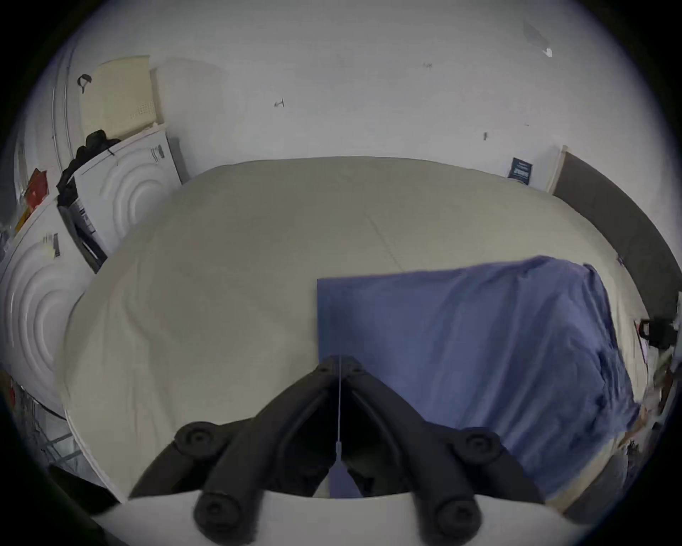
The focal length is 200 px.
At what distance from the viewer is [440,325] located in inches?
8.48

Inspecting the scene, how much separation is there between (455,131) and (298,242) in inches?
35.88

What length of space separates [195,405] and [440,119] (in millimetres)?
1144

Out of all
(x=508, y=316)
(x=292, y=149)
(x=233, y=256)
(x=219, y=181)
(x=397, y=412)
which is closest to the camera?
(x=397, y=412)

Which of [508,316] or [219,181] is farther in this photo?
[219,181]

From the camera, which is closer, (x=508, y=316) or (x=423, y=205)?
(x=508, y=316)

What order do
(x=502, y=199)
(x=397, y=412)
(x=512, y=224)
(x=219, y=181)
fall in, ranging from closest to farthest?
(x=397, y=412) < (x=512, y=224) < (x=502, y=199) < (x=219, y=181)

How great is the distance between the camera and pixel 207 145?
0.747m

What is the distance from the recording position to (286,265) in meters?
0.302

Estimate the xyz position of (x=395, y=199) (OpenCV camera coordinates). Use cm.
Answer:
(13.1, -17.9, 45.5)

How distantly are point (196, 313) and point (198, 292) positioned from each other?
0.138 feet

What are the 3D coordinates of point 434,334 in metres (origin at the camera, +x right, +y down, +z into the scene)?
(0.106, 0.069, 0.208)

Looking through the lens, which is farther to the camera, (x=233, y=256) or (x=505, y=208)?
(x=505, y=208)

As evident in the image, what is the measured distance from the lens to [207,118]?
64.4 cm

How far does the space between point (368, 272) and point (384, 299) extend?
0.056 m

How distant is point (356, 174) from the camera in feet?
1.939

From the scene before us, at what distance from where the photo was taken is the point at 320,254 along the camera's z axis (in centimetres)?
31.7

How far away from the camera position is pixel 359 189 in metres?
0.499

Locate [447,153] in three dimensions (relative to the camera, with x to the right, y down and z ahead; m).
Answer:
(0.498, -0.569, 0.759)

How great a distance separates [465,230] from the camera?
36.8 centimetres

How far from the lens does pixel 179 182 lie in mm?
763

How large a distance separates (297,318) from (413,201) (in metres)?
0.391

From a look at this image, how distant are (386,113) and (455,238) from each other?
69.1cm
